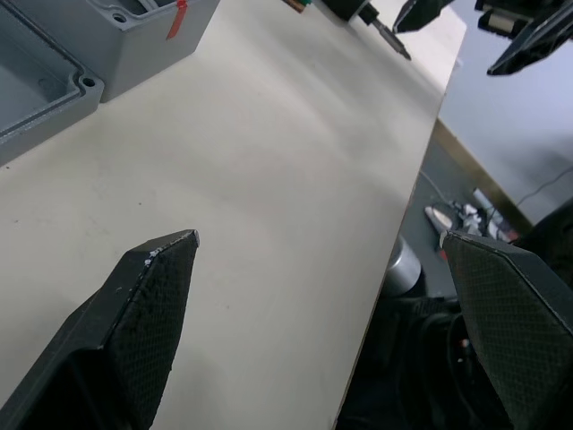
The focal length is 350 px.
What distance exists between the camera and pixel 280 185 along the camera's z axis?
0.644 feet

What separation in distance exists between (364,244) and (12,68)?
0.191m

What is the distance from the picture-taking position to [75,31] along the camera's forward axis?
14.2 centimetres

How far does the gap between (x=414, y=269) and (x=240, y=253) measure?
29.4 centimetres

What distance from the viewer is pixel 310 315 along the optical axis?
16.7cm

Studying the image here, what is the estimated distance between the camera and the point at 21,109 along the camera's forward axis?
135 mm

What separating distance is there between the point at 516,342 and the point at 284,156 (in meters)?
0.160

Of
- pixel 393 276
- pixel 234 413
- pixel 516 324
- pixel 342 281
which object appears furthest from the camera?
pixel 393 276

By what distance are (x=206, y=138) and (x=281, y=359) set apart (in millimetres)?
113

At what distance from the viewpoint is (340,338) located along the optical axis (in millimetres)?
171

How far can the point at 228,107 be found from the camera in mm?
203

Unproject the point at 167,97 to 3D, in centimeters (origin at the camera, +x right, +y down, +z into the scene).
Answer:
(-6.2, -6.0, 18.1)

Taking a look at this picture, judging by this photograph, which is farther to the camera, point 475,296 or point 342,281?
point 342,281

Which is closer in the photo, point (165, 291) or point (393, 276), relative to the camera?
point (165, 291)

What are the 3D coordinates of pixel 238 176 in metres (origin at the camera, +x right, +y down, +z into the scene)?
(-0.025, -0.019, 0.183)

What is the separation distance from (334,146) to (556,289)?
18.9 centimetres

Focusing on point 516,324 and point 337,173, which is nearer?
point 516,324

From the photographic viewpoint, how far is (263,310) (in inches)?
6.08

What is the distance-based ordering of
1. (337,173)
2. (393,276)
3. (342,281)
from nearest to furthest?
1. (342,281)
2. (337,173)
3. (393,276)

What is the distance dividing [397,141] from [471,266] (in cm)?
22.9

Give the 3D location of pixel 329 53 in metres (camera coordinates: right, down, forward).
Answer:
(0.036, -0.137, 0.303)

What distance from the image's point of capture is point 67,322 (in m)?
0.061

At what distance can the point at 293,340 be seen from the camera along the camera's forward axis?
0.511 feet
